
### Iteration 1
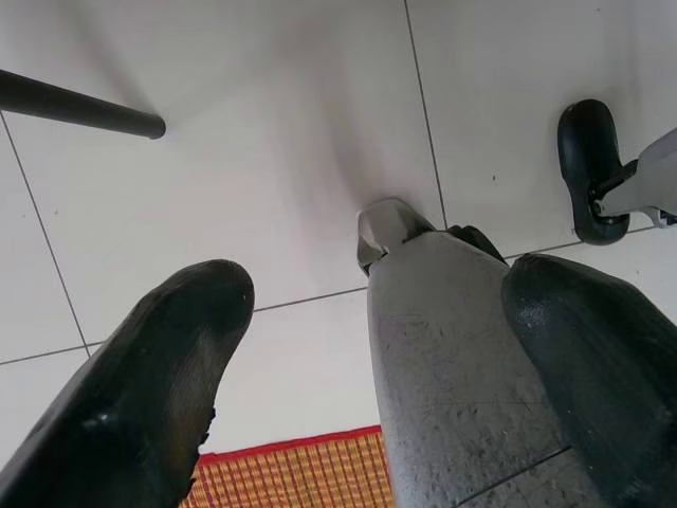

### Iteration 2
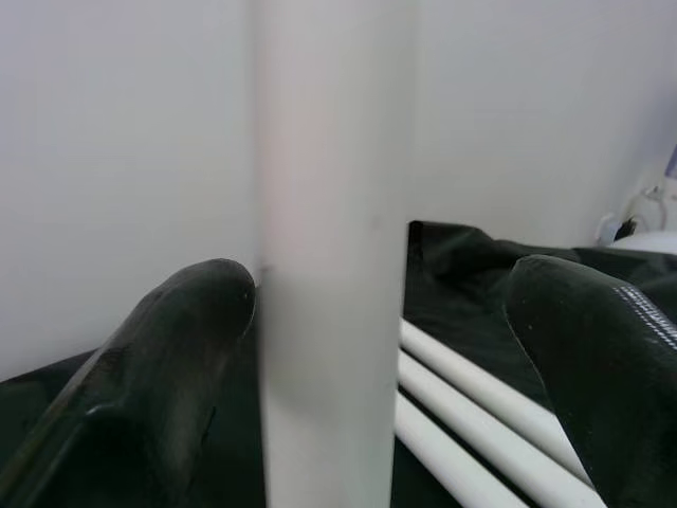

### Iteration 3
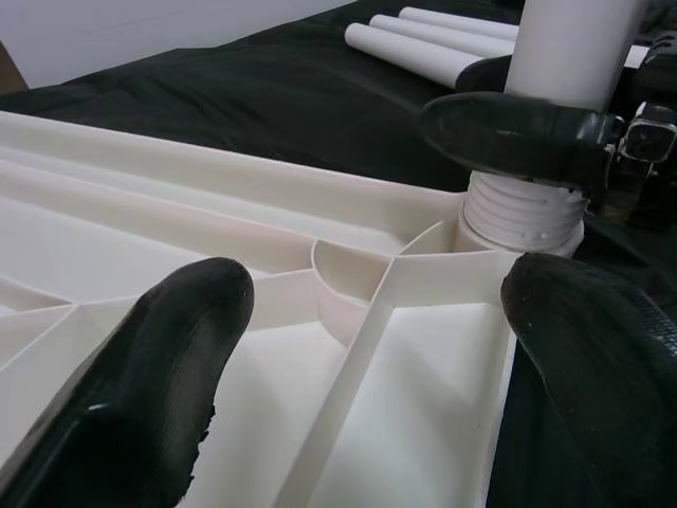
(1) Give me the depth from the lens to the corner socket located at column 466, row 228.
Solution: Its depth is about 18.4 cm.
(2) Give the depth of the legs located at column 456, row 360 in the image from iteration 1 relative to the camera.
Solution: 11.3 cm or so.
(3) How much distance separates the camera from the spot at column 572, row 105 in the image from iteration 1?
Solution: 55.4 cm or so.
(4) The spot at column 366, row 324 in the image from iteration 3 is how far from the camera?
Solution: 16.9 cm or so.
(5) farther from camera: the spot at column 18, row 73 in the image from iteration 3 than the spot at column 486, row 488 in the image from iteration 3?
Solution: Yes
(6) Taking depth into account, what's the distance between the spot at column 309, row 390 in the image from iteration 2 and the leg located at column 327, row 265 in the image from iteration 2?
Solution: It comes to 3.0 cm.
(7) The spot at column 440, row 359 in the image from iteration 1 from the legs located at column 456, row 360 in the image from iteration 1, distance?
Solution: It comes to 0.5 cm.
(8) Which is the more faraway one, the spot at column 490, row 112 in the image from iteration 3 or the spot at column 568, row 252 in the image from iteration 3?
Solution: The spot at column 568, row 252 in the image from iteration 3.
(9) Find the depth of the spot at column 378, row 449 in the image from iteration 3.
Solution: Estimated at 15.2 cm.
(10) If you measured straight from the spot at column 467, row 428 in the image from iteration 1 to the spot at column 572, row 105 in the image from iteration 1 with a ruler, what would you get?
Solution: ~58.2 cm
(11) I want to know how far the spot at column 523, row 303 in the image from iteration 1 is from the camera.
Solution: That's 9.2 cm.
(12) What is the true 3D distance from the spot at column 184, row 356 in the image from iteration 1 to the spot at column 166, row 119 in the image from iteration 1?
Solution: Around 58.1 cm.
